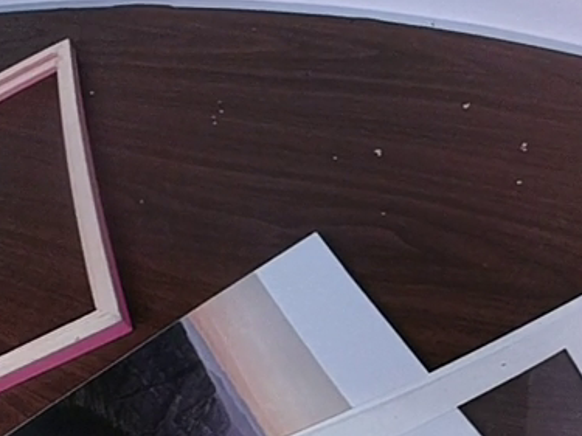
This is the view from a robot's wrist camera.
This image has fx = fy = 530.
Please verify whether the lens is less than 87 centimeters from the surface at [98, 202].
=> yes
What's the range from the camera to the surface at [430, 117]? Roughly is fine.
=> around 40 centimeters
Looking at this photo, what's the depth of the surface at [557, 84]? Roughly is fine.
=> around 40 centimeters
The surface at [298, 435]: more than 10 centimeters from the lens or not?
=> yes
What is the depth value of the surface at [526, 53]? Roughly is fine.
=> around 43 centimeters
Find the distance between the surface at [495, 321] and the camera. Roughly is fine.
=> around 30 centimeters
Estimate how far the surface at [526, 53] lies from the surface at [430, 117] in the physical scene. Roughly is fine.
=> around 13 centimeters
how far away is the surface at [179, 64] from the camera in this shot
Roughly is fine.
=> around 47 centimeters
